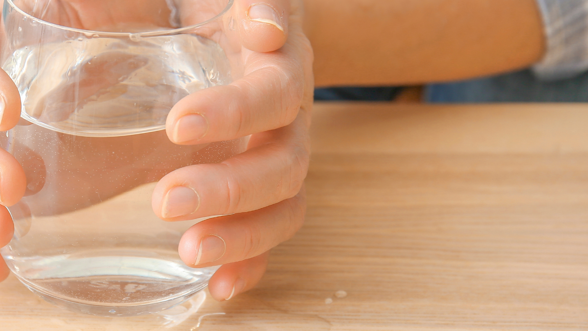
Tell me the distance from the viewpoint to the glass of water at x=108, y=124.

303 mm

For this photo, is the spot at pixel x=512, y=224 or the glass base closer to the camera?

the glass base

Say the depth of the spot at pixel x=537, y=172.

466 mm

